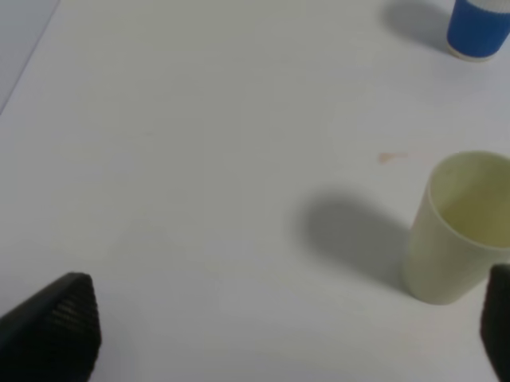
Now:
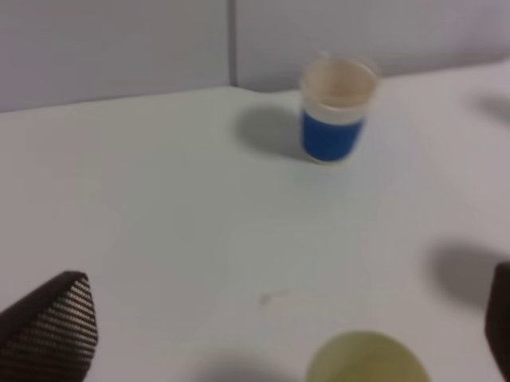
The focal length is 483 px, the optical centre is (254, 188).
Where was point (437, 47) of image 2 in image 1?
out of view
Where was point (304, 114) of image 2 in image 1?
[458, 1]
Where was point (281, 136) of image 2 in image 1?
[426, 29]
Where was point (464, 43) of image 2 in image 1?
out of view
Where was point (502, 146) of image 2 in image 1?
out of view
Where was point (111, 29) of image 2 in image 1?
out of view
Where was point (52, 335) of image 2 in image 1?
on the gripper
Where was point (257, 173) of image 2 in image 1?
[397, 56]
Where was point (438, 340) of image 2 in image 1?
out of view
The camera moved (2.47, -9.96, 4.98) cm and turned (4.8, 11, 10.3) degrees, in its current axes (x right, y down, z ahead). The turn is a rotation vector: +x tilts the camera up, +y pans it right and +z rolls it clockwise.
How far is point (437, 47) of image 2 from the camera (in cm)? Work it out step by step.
Same point in image 1: out of view, so can't triangulate
Estimated depth: about 64.4 cm
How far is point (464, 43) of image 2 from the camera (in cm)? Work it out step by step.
Same point in image 1: out of view, so can't triangulate
Estimated depth: about 64.8 cm
